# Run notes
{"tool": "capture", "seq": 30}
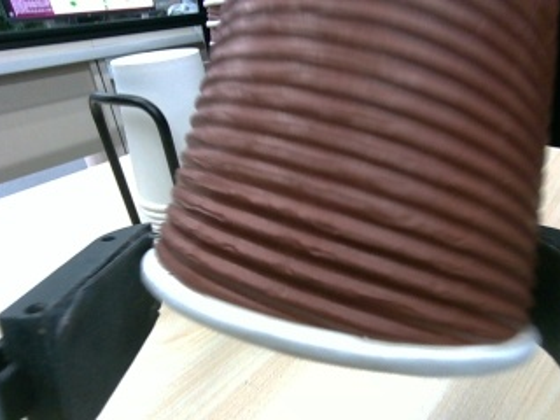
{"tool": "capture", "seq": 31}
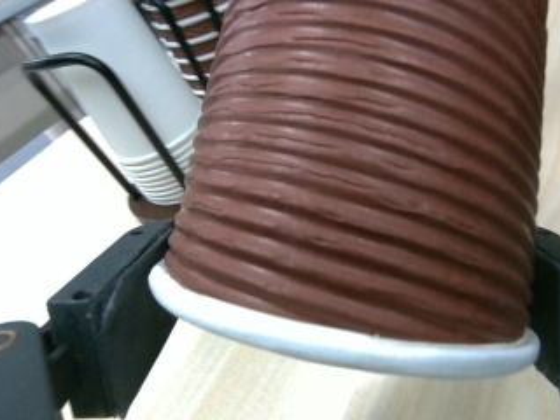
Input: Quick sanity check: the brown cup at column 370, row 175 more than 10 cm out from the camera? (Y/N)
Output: N
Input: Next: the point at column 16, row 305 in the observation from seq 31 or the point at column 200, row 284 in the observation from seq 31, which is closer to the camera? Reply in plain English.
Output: Looking at the point at column 16, row 305 in the observation from seq 31 and the point at column 200, row 284 in the observation from seq 31, what sits nearer the lens is the point at column 200, row 284 in the observation from seq 31.
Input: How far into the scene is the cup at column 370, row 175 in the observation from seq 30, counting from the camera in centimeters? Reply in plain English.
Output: From where the picture was taken, the cup at column 370, row 175 in the observation from seq 30 is about 5.7 cm away.
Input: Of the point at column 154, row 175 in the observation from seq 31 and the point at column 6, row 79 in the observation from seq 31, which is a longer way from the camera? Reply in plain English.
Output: Of the point at column 154, row 175 in the observation from seq 31 and the point at column 6, row 79 in the observation from seq 31, the camera is farther from the point at column 6, row 79 in the observation from seq 31.
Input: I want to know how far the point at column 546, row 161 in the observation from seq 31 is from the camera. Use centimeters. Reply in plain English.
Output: From the lens, the point at column 546, row 161 in the observation from seq 31 is about 20.8 cm away.
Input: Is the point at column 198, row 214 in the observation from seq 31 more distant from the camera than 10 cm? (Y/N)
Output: N
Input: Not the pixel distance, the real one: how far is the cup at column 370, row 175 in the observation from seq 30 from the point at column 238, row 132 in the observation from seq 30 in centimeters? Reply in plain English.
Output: distance from the cup at column 370, row 175 in the observation from seq 30 to the point at column 238, row 132 in the observation from seq 30 is roughly 2.3 cm
